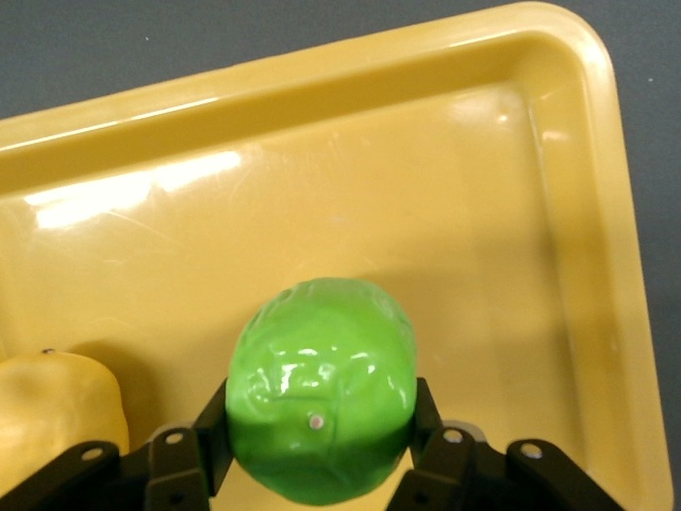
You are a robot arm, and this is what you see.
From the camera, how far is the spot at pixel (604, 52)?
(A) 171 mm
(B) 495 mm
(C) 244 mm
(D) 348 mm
A
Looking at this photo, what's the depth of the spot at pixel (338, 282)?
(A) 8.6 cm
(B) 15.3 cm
B
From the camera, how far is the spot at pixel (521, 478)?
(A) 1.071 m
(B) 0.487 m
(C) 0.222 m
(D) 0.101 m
D
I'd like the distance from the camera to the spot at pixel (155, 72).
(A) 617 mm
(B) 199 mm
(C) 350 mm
B
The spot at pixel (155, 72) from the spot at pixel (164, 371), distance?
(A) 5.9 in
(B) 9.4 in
A
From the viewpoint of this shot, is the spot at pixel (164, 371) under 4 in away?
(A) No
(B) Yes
A
